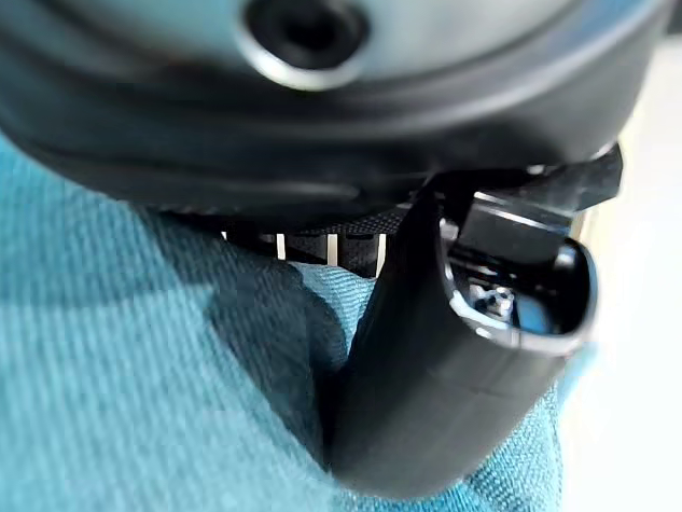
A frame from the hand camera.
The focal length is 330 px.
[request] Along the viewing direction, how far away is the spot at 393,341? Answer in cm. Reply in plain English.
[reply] Measured from the camera, the spot at 393,341 is 7.0 centimetres away.
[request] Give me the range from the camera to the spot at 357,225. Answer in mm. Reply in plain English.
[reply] The spot at 357,225 sits 87 millimetres from the camera.
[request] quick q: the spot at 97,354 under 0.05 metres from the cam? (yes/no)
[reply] No.
